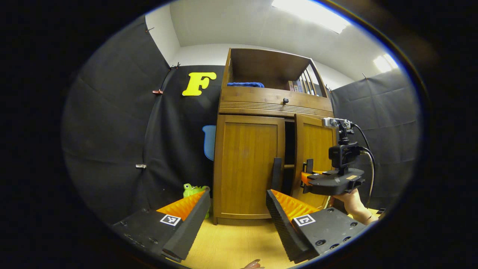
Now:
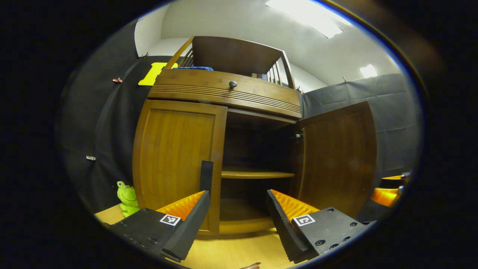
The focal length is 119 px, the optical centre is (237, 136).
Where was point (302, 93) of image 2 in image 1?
[330, 90]
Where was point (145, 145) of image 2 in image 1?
[225, 151]
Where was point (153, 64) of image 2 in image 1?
[190, 74]
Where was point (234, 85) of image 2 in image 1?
[287, 100]
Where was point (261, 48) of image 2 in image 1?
[293, 58]
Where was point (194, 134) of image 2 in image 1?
[264, 140]
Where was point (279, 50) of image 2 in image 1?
[308, 59]
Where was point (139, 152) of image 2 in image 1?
[220, 157]
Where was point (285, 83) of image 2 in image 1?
[317, 86]
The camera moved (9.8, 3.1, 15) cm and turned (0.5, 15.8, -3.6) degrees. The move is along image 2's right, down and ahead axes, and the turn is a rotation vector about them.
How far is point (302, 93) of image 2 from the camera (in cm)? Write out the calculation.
Match in image 1: (330, 90)
Lens distortion: too large to triangulate
Depth ≈ 137.3 cm
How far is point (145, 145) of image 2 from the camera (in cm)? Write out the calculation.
Match in image 1: (225, 151)
Lens distortion: too large to triangulate
Depth ≈ 27.3 cm
